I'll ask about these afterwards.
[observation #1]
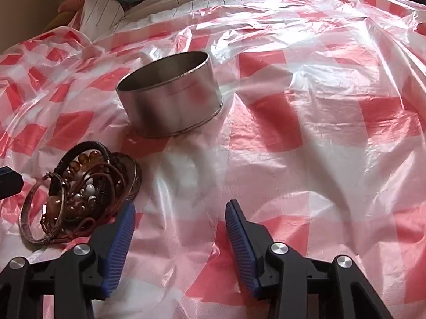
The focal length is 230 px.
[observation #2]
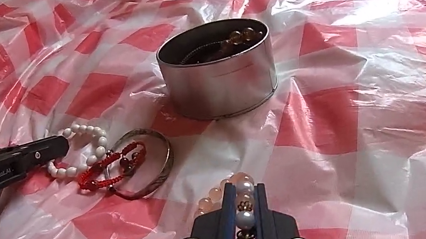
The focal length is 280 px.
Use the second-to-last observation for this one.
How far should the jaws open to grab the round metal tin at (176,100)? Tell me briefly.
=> 8.8cm, roughly.
